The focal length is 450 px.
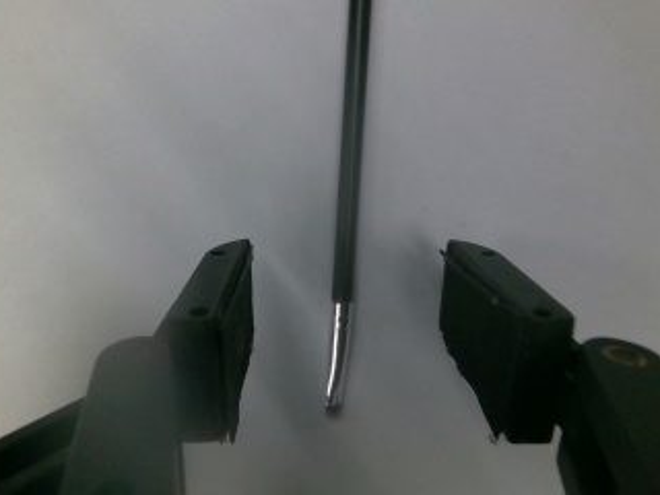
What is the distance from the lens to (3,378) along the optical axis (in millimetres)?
136

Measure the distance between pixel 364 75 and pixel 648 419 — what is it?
3.77 inches

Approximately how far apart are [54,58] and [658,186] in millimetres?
168

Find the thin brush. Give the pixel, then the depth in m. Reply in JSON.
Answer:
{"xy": [347, 186], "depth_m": 0.122}

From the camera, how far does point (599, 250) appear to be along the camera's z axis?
12.5 centimetres

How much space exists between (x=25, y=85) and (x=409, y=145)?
0.110 m

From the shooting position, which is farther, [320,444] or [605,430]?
[320,444]

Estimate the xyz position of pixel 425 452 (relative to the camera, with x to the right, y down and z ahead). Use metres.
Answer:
(0.029, 0.062, 0.135)

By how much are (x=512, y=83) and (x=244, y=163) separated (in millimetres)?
74

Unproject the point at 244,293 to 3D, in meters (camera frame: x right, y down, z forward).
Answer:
(-0.017, 0.009, 0.088)

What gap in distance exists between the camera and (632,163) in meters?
0.121

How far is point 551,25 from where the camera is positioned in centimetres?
11.6

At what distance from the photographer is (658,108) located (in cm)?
11.8

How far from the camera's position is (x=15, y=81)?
0.122 meters

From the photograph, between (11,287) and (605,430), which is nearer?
(605,430)

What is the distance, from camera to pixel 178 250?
12.8 centimetres

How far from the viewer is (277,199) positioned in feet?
0.410
